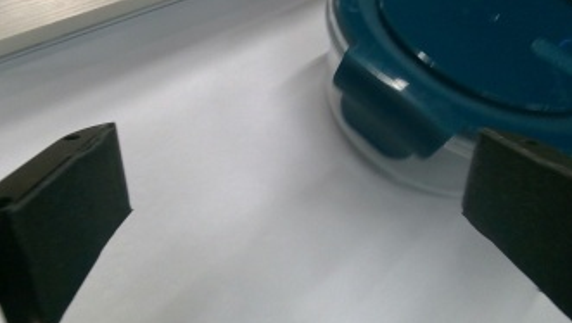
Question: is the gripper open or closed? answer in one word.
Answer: open

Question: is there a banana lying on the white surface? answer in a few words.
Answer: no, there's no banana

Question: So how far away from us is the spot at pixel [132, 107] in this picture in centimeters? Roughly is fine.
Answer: That's 19 centimeters.

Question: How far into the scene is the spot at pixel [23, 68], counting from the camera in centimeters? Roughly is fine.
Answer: Close to 20 centimeters.

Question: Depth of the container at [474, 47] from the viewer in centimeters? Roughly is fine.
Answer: Somewhere near 16 centimeters.

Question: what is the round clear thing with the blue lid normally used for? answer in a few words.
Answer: storing food

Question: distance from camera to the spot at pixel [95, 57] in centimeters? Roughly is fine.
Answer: Estimated at 21 centimeters.

